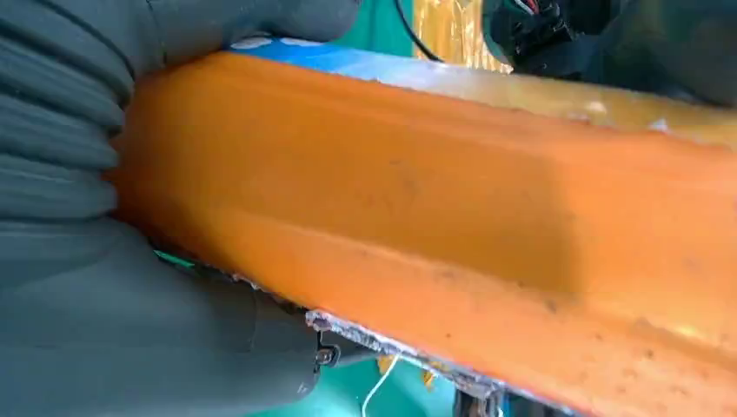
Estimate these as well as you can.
Operator: Depth estimate for the surface at (360,400), please. Use mm. Leave out the unit.
Robot: 564
